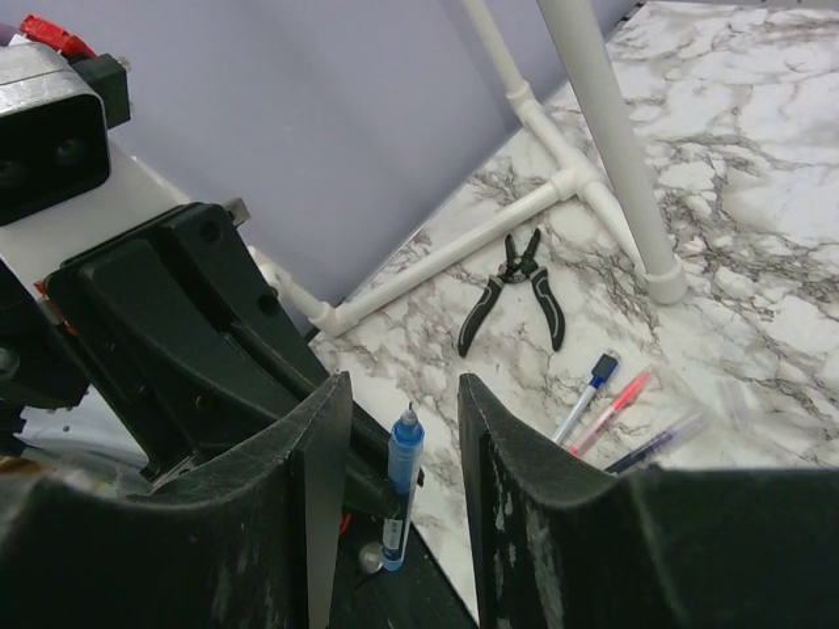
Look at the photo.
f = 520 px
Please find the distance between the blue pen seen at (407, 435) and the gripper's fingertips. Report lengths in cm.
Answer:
roughly 1.5 cm
